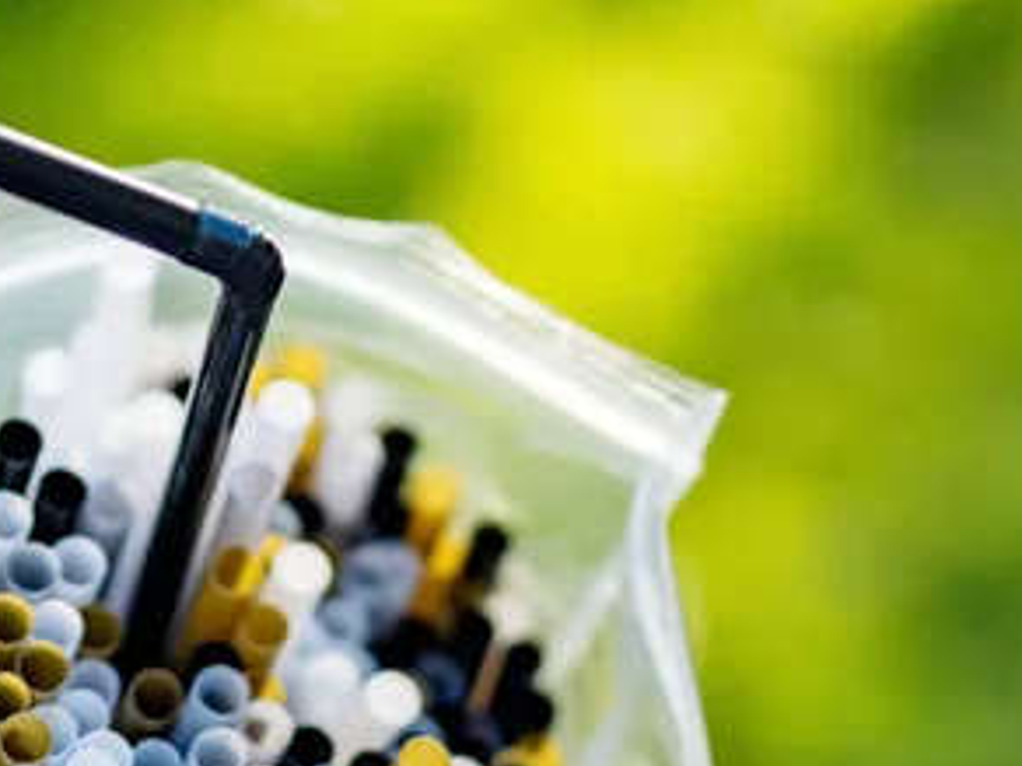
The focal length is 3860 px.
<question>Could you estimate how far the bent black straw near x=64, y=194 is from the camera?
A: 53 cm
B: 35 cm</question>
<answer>B: 35 cm</answer>
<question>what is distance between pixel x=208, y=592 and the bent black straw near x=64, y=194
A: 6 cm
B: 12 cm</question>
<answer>A: 6 cm</answer>
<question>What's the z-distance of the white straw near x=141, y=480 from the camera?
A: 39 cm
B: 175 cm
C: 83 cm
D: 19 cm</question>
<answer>A: 39 cm</answer>
